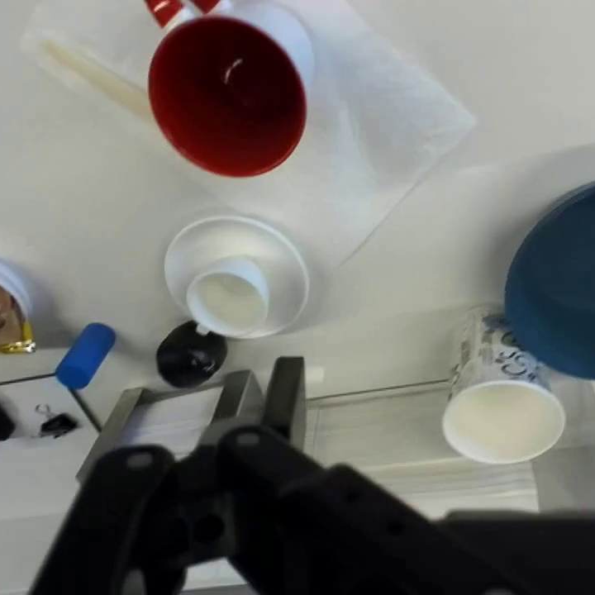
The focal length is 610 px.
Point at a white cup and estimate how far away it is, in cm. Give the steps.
Location: (505, 414)
Edge pixels: (453, 377), (553, 396)
Apparent size = √((553 − 453)² + (396 − 377)²) = 102 px
Physical size ≈ 7.3 cm
Depth = focal length × physical size / apparent size = 610 × 7.3 / 102 = 43.7 cm
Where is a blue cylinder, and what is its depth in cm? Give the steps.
Location: (75, 370)
Edge pixels: (66, 385), (105, 325)
Apparent size = √((105 − 66)² + (385 − 325)²) = 72 px
Physical size ≈ 6.6 cm
Depth = focal length × physical size / apparent size = 610 × 6.6 / 72 = 55.9 cm
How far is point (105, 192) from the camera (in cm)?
48.8
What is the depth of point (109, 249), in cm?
51.7
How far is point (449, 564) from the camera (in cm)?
7.5
